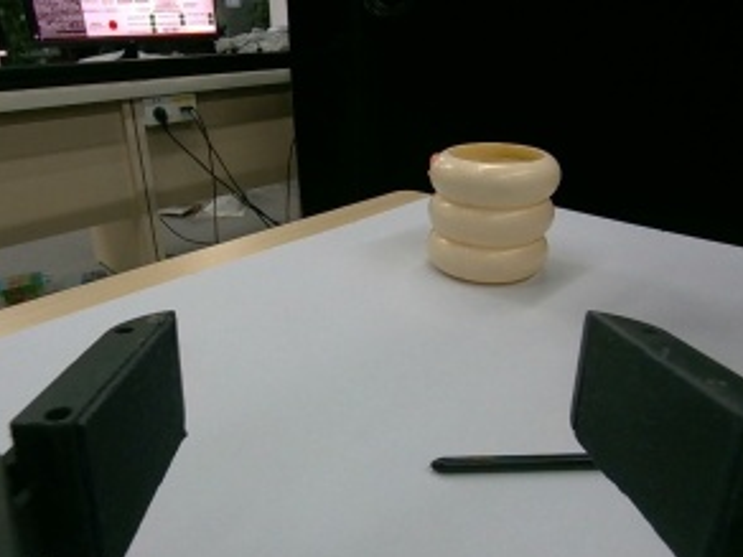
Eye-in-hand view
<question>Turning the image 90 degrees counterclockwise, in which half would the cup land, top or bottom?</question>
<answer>top</answer>
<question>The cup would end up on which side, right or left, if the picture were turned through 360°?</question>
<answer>right</answer>
